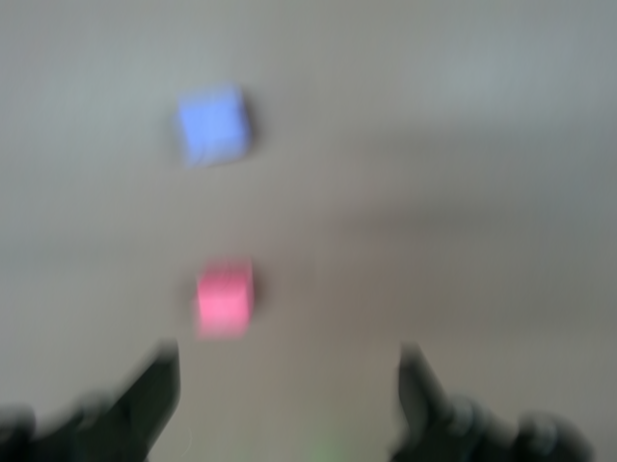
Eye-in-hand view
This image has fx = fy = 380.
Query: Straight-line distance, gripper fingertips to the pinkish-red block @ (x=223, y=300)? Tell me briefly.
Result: 12.4 inches, roughly.
